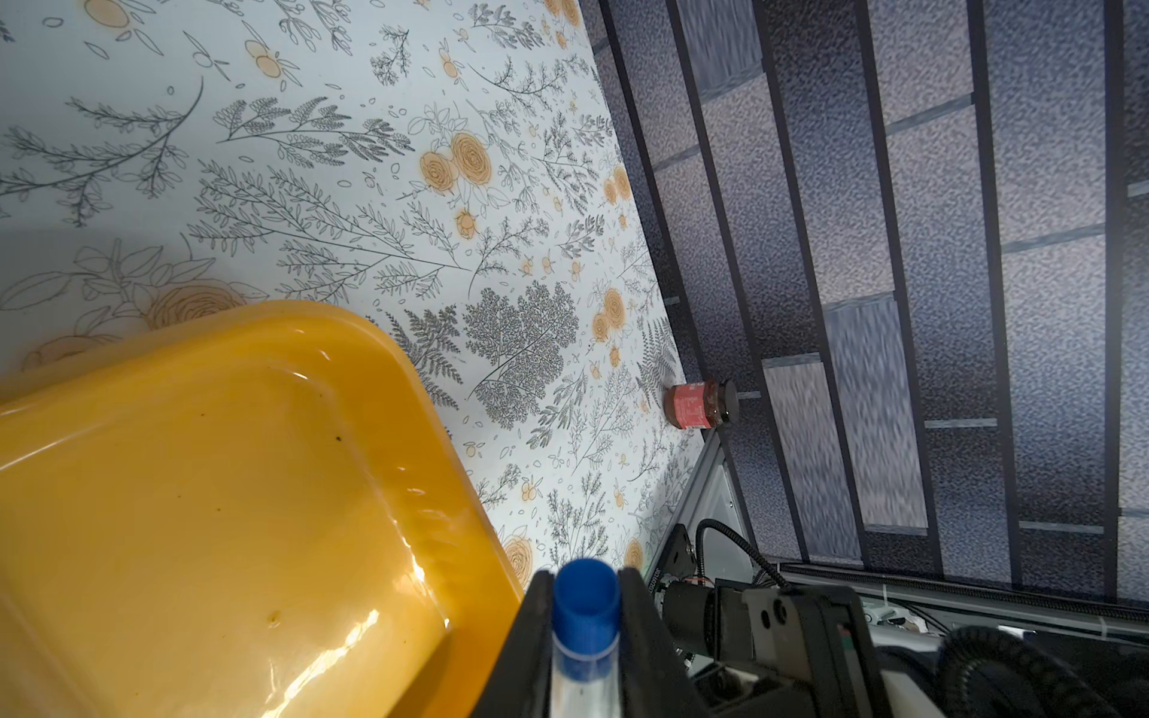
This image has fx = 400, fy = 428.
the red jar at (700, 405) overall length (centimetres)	9.3
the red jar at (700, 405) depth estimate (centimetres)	50.7
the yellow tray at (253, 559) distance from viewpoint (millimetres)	185
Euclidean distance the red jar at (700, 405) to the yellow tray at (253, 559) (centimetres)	44.2
